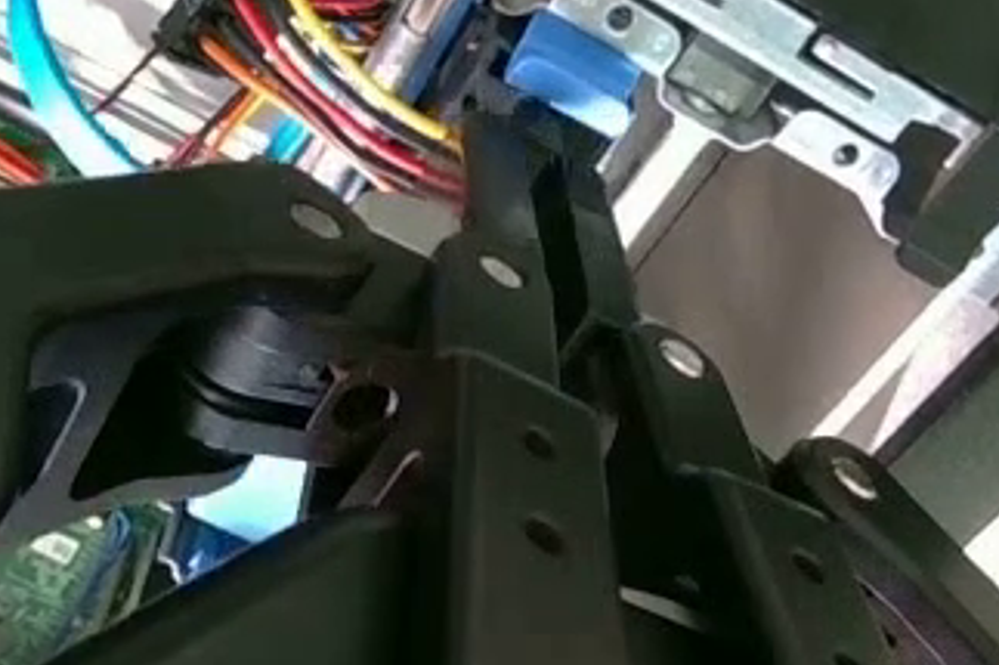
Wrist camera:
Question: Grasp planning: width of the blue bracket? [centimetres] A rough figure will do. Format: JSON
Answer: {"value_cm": 1}

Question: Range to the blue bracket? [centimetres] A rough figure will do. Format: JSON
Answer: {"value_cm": 16}

